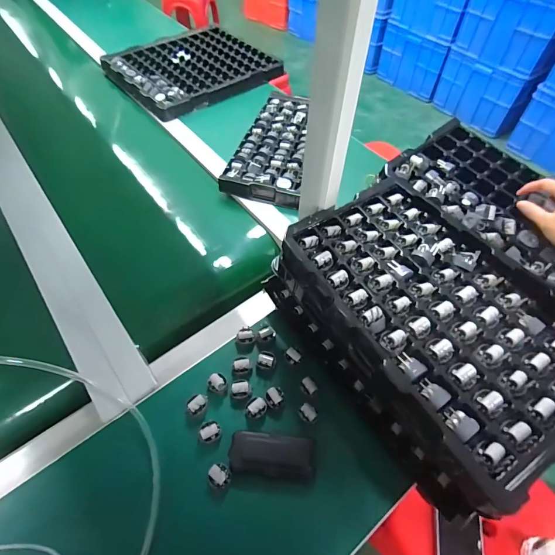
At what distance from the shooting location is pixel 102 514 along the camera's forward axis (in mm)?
413

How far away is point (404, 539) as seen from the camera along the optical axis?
61.5cm

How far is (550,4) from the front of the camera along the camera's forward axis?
1.650m

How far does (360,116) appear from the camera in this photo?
209.8 cm

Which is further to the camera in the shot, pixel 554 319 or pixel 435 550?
pixel 435 550

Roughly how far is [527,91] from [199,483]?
2476mm

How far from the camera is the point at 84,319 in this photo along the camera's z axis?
537 millimetres

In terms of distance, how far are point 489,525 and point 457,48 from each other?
7.828 ft

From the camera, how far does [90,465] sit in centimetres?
44.2

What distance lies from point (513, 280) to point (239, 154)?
1.824 feet

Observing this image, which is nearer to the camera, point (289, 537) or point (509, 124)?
point (289, 537)

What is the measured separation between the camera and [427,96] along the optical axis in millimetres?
2333

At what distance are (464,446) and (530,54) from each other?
228.0 cm

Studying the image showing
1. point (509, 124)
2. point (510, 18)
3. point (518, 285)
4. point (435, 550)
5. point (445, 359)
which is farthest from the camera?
point (509, 124)

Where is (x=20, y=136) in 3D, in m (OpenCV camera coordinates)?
(-0.646, -0.355, 0.877)

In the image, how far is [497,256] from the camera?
46.8 centimetres

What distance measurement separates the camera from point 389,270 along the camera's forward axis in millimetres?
437

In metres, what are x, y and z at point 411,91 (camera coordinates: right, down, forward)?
(0.912, -1.266, 2.371)

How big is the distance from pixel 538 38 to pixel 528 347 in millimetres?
2133

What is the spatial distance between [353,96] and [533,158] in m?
2.151

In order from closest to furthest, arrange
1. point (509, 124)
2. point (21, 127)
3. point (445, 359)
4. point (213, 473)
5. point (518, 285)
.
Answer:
point (445, 359)
point (213, 473)
point (518, 285)
point (21, 127)
point (509, 124)

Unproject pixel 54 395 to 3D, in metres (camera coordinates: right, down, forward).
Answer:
(-0.353, 0.187, 0.554)

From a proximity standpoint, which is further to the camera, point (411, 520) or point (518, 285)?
point (411, 520)
